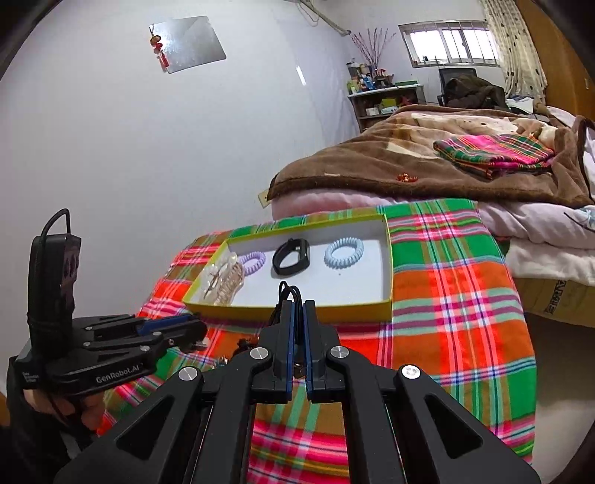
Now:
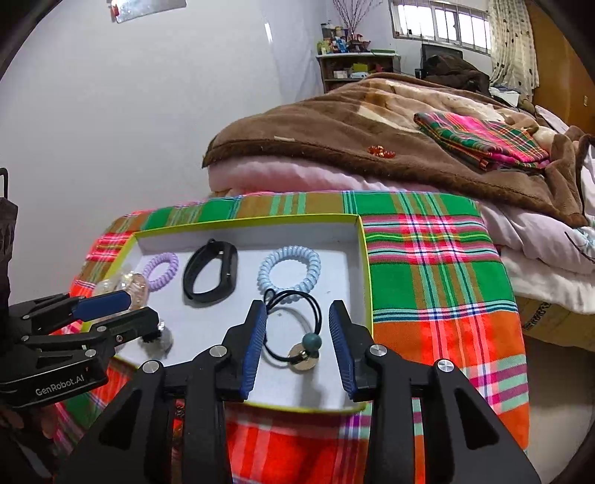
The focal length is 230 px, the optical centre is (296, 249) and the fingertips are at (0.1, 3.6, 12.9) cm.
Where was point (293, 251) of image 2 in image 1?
[346, 241]
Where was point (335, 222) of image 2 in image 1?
[370, 220]
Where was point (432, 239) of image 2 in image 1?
[436, 227]
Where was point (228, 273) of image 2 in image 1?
[305, 254]
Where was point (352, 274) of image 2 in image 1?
[383, 251]
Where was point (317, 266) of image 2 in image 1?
[361, 246]
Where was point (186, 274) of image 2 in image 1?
[274, 258]
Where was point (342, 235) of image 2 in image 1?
[376, 228]
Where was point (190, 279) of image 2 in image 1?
[278, 261]
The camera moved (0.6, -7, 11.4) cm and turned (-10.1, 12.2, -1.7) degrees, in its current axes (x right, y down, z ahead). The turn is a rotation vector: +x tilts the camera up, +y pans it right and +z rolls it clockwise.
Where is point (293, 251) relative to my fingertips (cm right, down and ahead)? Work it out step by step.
Same point in image 1: (346, 241)
Lens distortion: small
Corrected for the turn = (346, 241) rotated by (10.1, -12.2, 1.7) degrees = (297, 201)
Parallax in y = 201 - 251 = -50 px
Pixels from centre = 201 - 249 = -48 px
Depth = (focal length * move down - pixels from centre * move ahead) / parallax = (230 * (-7) - (-48) * 11.4) / (-50) = (-1610 - (-547.2)) / (-50) = -1062.8 / (-50) = 21.3 cm
Right of the camera = (x - centre x) * depth / focal length = (293 - 296) * 21.3 / 230 = -0.3 cm
Down from the camera = (y - centre y) * depth / focal length = (251 - 249) * 21.3 / 230 = 0.2 cm
Offset = (right, down, depth) - fingertips = (-0.3, 0.2, 21.3) - (0.1, 3.6, 12.9) = (-0.4, -3.4, 8.4) cm
Between the fingers? no
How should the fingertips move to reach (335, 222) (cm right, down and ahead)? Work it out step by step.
Same point in image 1: (370, 220)
Lens distortion: small
Corrected for the turn = (370, 220) rotated by (10.1, -12.2, 1.7) degrees = (322, 181)
Parallax in y = 181 - 222 = -41 px
Pixels from centre = 181 - 249 = -68 px
Depth = (focal length * move down - pixels from centre * move ahead) / parallax = (230 * (-7) - (-68) * 11.4) / (-41) = (-1610 - (-775.2)) / (-41) = -834.8 / (-41) = 20.4 cm
Right of the camera = (x - centre x) * depth / focal length = (335 - 296) * 20.4 / 230 = 3.5 cm
Down from the camera = (y - centre y) * depth / focal length = (222 - 249) * 20.4 / 230 = -2.4 cm
Offset = (right, down, depth) - fingertips = (3.5, -2.4, 20.4) - (0.1, 3.6, 12.9) = (3.4, -6.0, 7.5) cm
Between the fingers? no
